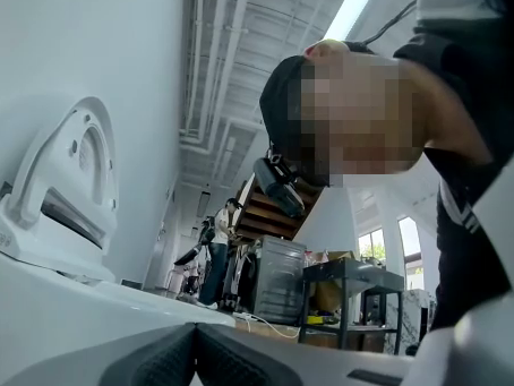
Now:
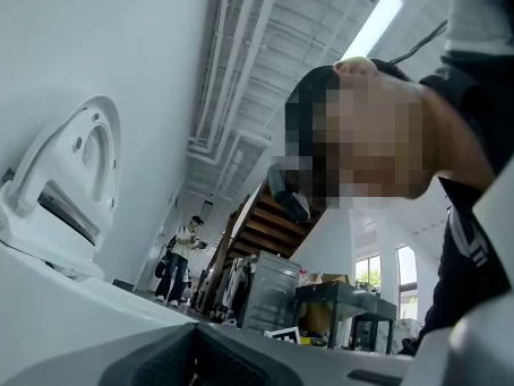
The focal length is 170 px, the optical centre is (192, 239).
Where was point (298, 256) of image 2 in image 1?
[301, 237]
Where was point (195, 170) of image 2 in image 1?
[189, 162]
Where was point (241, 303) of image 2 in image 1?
[251, 289]
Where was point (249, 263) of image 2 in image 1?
[254, 249]
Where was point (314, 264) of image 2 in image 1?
[317, 243]
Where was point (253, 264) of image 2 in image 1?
[257, 249]
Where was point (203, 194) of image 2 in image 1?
[199, 185]
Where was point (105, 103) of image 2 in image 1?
[95, 103]
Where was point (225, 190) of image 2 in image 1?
[221, 179]
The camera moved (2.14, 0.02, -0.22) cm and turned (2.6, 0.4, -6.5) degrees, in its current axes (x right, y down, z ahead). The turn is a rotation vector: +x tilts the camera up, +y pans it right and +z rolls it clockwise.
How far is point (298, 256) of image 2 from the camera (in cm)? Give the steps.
Match in image 1: (301, 237)
Lens distortion: too large to triangulate
Depth ≈ 301.0 cm
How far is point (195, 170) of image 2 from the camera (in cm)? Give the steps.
Match in image 1: (189, 162)
Lens distortion: small
Without the rotation = (189, 162) rotated by (-2.6, -0.4, 6.5) degrees = (196, 171)
Parallax in x = 196 - 195 = 1 px, too small to triangulate
Depth ≈ 307.0 cm
